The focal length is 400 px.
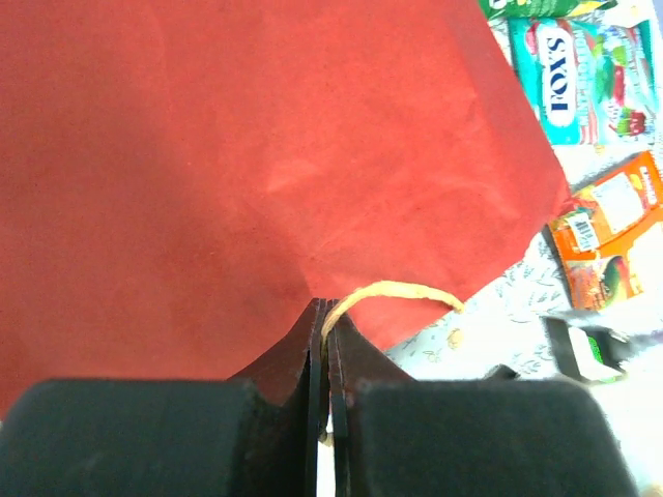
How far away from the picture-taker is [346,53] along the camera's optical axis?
0.195m

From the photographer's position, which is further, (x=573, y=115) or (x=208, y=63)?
(x=573, y=115)

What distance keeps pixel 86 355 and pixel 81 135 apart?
0.101 metres

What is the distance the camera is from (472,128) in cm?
19.1

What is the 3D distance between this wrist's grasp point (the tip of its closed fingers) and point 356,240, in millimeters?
45

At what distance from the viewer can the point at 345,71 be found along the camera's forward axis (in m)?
0.195

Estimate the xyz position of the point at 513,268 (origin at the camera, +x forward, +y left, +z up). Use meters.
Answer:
(0.398, -0.178, -0.014)

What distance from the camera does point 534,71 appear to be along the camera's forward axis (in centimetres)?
39.9

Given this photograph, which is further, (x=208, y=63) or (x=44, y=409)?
(x=208, y=63)

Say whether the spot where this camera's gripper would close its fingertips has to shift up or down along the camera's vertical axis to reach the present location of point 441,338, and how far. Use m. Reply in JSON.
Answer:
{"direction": "down", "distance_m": 0.059}

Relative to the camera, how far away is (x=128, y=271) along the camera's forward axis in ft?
0.591

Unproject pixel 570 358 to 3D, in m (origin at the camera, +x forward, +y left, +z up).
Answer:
(0.263, -0.156, -0.069)

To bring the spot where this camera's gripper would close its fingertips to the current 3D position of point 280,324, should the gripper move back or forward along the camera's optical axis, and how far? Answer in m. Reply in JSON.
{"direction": "forward", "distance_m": 0.024}

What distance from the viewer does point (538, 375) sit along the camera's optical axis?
403 millimetres

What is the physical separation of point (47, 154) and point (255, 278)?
11.2 centimetres

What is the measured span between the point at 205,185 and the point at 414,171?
0.325ft

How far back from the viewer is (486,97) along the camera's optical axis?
0.627 feet

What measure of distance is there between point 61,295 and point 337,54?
169mm

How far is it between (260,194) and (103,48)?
0.104 m

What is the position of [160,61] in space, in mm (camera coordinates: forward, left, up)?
(192, 84, 93)

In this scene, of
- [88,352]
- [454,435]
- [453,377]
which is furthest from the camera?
[453,377]

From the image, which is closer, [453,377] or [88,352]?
[88,352]

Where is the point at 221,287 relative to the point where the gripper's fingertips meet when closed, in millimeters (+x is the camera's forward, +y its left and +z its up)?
(29, 46, 4)

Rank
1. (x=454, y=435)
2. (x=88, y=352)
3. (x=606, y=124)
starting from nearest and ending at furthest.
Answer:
(x=454, y=435), (x=88, y=352), (x=606, y=124)

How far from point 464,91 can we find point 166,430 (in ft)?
0.654

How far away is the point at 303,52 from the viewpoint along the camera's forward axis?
0.195 metres

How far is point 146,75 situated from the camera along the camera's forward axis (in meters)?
0.191
